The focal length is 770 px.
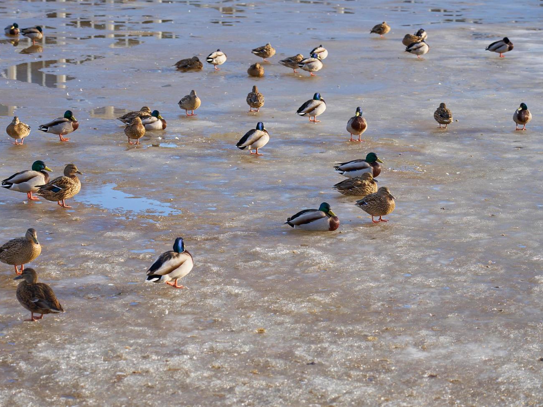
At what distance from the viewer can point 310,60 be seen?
71.0 feet

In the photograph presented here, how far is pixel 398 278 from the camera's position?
8.38 meters

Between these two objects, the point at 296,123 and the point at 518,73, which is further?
the point at 518,73

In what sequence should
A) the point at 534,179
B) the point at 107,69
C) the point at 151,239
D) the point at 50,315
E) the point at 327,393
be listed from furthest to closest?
the point at 107,69 > the point at 534,179 > the point at 151,239 > the point at 50,315 > the point at 327,393

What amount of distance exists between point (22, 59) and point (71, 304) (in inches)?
685

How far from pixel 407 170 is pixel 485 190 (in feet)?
5.11

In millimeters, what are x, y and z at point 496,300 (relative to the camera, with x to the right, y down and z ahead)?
(2290, 988, 7810)

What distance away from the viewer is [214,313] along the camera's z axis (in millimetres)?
7446

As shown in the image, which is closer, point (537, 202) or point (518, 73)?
point (537, 202)

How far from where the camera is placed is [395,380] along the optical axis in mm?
6225

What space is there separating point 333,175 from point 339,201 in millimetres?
1386

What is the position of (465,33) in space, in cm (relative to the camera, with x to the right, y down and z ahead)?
(757, -662, 2989)

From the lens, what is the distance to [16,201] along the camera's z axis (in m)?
11.2

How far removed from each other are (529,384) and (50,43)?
75.9ft

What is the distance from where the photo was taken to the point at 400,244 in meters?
9.45

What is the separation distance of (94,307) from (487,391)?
3775 mm

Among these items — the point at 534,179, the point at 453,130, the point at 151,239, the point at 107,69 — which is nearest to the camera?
the point at 151,239

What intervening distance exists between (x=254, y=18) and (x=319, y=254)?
26098mm

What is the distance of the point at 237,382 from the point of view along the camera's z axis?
20.1ft

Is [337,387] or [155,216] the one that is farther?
[155,216]

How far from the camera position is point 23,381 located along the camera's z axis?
19.9 feet

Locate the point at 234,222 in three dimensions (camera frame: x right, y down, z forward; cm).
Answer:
(-50, 25, 1026)

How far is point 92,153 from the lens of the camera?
1382 centimetres
